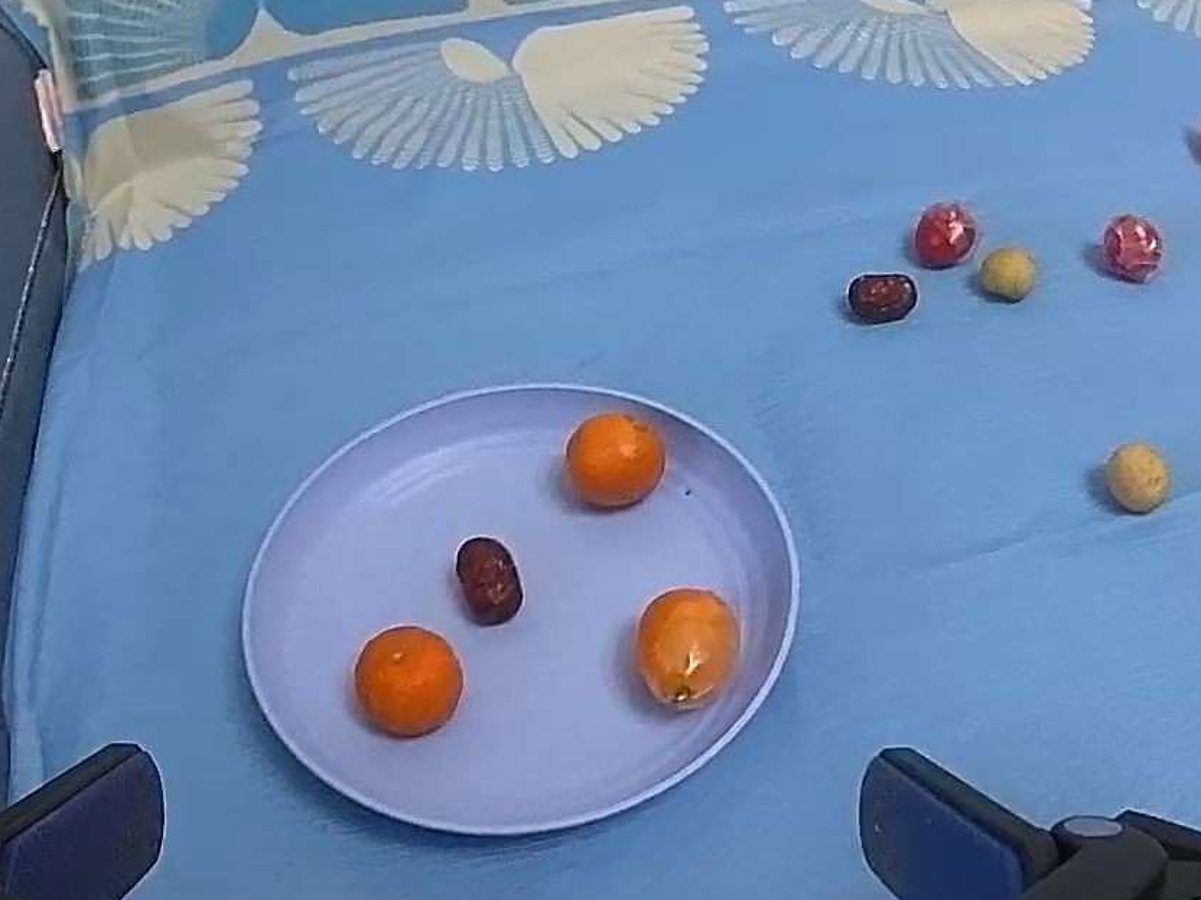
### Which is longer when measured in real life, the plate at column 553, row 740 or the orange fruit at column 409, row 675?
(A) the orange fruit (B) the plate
(B)

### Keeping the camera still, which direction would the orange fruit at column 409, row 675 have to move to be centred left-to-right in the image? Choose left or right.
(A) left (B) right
(B)

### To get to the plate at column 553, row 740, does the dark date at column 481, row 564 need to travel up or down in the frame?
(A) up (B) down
(B)

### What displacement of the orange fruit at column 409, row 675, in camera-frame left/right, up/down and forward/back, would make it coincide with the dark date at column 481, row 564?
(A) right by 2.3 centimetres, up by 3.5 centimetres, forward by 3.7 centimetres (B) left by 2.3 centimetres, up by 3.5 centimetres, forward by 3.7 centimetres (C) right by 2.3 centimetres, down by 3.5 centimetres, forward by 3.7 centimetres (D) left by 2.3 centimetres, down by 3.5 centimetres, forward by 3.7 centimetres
(A)

